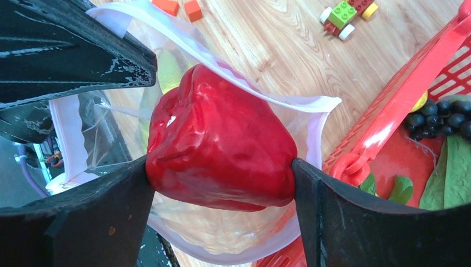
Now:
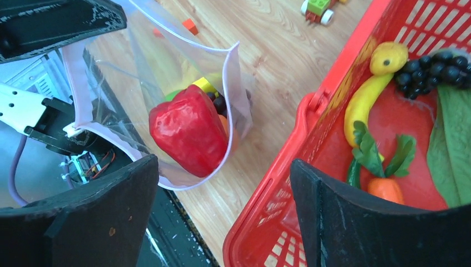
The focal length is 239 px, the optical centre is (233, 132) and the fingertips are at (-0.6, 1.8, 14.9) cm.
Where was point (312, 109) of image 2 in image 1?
[348, 173]
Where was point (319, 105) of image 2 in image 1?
[359, 172]
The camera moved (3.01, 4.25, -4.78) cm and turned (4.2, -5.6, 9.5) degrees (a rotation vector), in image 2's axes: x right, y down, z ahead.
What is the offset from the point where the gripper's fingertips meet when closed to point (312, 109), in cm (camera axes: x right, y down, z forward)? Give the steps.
Match in image 1: (348, 173)
Lens distortion: small
Without the rotation = (348, 173) rotated by (-4.2, 5.6, -9.5) degrees = (387, 171)
Disparity in x = 387 - 312 = 75 px
Pixels from centre = 387 - 233 = 154 px
Depth = (focal length × move right - pixels from centre × move ahead) / disparity = (239 × 3.01 - 154 × (-4.78)) / 75 = (719.39 - (-736.12)) / 75 = 1455.51 / 75 = 19.4 cm
Right of the camera = (x - centre x) × depth / focal length = (312 - 233) × 19.4 / 239 = 6.4 cm
Down from the camera = (y - centre y) × depth / focal length = (109 - 132) × 19.4 / 239 = -1.9 cm
Offset = (right, down, depth) - fingertips = (6.4, -1.9, 19.4) - (-0.6, 1.8, 14.9) = (7.0, -3.7, 4.5) cm
If I closed now, would that point be between the fingertips? no
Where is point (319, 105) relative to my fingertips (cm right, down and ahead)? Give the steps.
Match in image 1: (359, 172)
Lens distortion: small
Without the rotation = (359, 172) rotated by (-4.2, 5.6, -9.5) degrees = (399, 168)
Disparity in x = 399 - 319 = 80 px
Pixels from centre = 399 - 233 = 166 px
Depth = (focal length × move right - pixels from centre × move ahead) / disparity = (239 × 3.01 - 166 × (-4.78)) / 80 = (719.39 - (-793.48)) / 80 = 1512.87 / 80 = 18.9 cm
Right of the camera = (x - centre x) × depth / focal length = (319 - 233) × 18.9 / 239 = 6.8 cm
Down from the camera = (y - centre y) × depth / focal length = (105 - 132) × 18.9 / 239 = -2.1 cm
Offset = (right, down, depth) - fingertips = (6.8, -2.1, 18.9) - (-0.6, 1.8, 14.9) = (7.4, -3.9, 4.0) cm
If I closed now, would that point be between the fingertips? no
